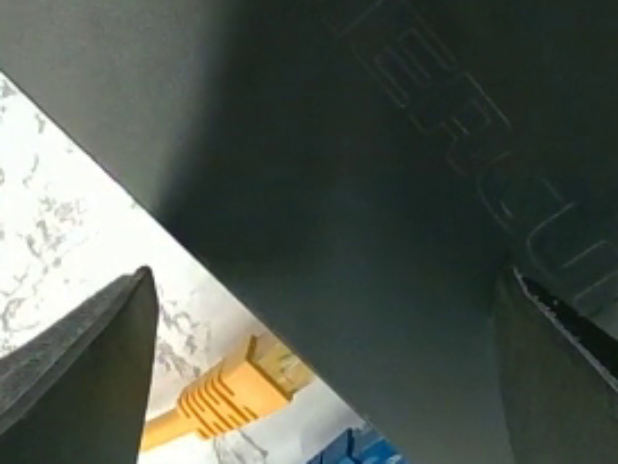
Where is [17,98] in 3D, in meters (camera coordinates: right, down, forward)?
(-0.056, -0.026, 0.170)

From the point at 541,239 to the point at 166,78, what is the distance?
6.6 centimetres

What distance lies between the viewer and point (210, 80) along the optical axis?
138 mm

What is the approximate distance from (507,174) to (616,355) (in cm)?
4.3

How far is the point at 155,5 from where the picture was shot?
133mm

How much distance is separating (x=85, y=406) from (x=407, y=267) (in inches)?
2.40

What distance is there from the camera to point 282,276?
153mm

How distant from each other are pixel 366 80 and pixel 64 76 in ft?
0.155

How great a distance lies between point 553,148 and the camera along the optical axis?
0.456ft

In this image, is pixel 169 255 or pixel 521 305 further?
pixel 169 255

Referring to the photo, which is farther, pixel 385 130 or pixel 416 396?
pixel 416 396

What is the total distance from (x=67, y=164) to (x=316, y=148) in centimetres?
5.9

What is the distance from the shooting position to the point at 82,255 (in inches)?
7.27

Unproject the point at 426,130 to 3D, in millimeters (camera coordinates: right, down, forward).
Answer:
(18, -16, 139)

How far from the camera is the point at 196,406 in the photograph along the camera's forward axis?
0.180m

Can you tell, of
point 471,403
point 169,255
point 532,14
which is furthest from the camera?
point 169,255

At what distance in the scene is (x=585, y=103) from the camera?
13.5 centimetres

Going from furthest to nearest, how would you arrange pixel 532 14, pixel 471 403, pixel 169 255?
pixel 169 255 > pixel 471 403 > pixel 532 14

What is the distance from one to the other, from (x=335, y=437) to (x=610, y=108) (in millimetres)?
101

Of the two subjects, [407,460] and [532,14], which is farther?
[407,460]

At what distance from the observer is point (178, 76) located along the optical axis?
13.8 cm

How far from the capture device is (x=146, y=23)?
13.4 centimetres

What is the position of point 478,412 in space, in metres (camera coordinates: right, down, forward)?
(0.031, 0.033, 0.164)
